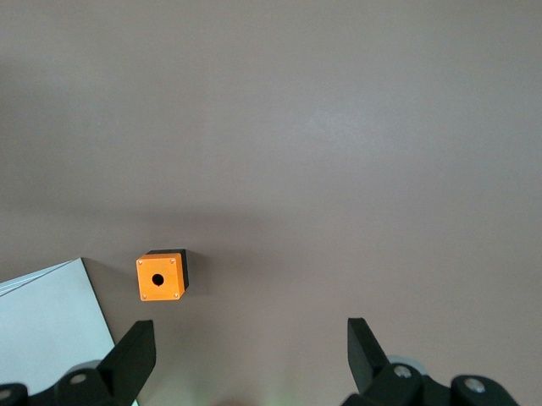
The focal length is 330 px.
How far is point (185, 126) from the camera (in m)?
0.606
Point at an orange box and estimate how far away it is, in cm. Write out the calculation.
Pixel: (163, 268)
Endpoints: (161, 251), (164, 300)
Apparent span = sqrt((164 - 161)^2 + (300 - 251)^2) = 49 px
Physical span: about 8.8 cm
Distance = focal length * physical span / apparent span = 330 * 8.8 / 49 = 59.3 cm
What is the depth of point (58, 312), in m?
0.544
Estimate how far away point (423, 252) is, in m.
0.624
